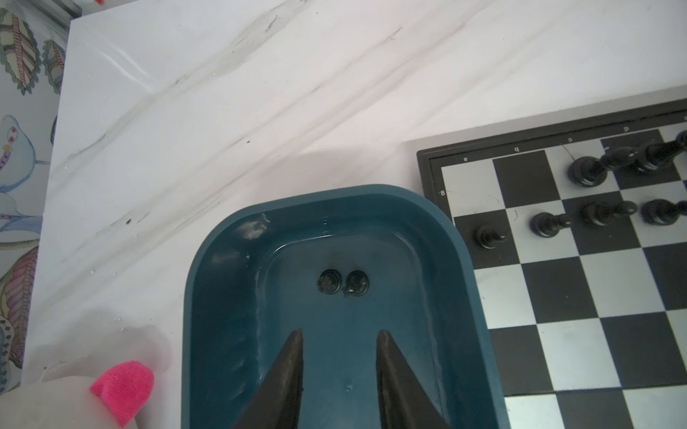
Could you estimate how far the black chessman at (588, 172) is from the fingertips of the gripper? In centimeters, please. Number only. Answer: 18.8
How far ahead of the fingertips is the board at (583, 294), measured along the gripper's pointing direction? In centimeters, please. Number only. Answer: 5.0
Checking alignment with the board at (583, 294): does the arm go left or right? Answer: right
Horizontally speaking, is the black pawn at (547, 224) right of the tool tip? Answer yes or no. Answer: Yes.
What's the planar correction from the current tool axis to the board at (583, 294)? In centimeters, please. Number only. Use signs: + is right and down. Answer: 15.5, 2.5
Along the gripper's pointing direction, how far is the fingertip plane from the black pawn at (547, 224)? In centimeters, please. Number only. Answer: 7.1
